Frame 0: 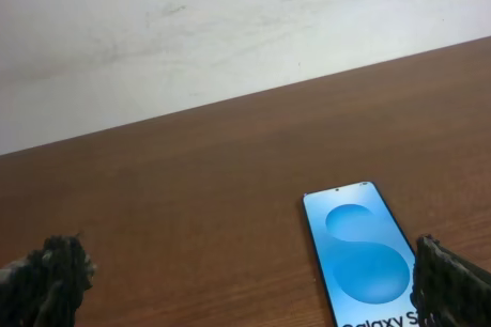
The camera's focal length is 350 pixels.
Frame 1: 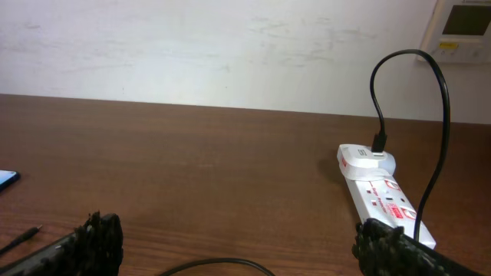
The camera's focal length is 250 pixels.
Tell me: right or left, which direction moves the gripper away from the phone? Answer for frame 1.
right

